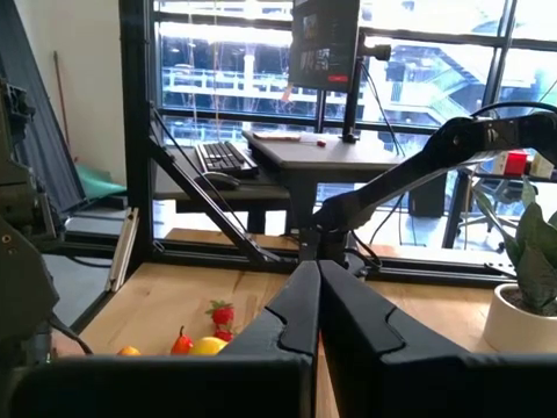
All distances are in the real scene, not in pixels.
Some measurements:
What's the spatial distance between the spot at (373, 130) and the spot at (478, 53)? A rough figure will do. 1.2 m
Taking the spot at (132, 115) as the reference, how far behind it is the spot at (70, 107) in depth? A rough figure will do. 2.7 m
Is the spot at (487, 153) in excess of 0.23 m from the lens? yes
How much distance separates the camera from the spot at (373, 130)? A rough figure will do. 3.5 m
